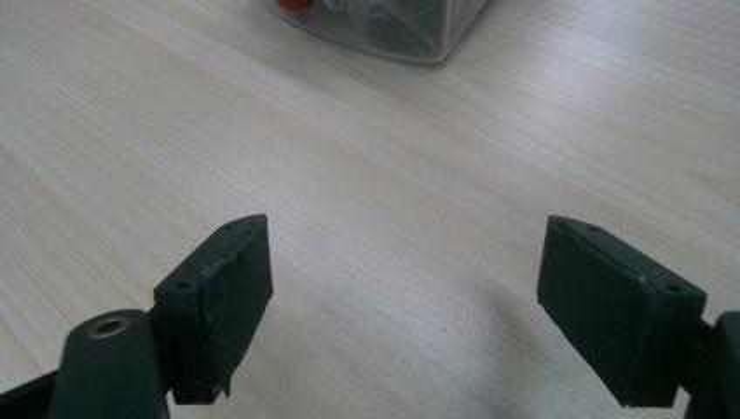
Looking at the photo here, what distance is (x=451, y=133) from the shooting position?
6.06 inches

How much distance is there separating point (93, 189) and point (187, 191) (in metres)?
0.038

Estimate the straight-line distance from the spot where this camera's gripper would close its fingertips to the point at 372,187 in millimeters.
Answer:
34

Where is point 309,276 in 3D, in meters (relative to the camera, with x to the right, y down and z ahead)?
(-0.020, 0.022, 0.125)

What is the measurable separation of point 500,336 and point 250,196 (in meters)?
0.098

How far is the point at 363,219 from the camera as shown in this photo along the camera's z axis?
0.135 metres

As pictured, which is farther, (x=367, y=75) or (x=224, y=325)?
(x=367, y=75)

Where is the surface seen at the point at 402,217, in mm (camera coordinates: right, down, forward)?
(12, 3, 135)

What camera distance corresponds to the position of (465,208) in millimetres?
136

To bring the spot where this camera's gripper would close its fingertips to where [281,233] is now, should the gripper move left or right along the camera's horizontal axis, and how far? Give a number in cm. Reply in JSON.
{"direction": "left", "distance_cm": 4.0}

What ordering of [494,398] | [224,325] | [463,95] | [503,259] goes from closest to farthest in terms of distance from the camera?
1. [224,325]
2. [494,398]
3. [503,259]
4. [463,95]

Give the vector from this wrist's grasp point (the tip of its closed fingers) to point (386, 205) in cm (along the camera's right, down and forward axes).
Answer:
(-0.3, -0.8, 2.6)

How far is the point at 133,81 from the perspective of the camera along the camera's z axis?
17.7cm

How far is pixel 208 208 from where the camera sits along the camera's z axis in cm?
14.0

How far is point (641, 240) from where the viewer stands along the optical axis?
128 millimetres

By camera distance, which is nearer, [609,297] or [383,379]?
[609,297]

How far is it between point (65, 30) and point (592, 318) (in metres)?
0.267

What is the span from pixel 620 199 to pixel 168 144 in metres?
0.177

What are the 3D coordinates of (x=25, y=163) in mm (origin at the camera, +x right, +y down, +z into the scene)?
(-141, -19, 154)

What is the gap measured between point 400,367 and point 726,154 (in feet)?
0.489

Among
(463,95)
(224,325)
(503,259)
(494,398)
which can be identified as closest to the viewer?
(224,325)

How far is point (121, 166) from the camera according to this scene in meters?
0.152

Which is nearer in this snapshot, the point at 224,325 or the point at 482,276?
the point at 224,325

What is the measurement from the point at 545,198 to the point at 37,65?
0.794ft

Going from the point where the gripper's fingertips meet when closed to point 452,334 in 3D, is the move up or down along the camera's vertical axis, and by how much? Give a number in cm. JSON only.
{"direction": "down", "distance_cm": 3.1}

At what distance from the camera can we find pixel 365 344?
11.4 cm

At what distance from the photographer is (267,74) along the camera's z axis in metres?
0.176
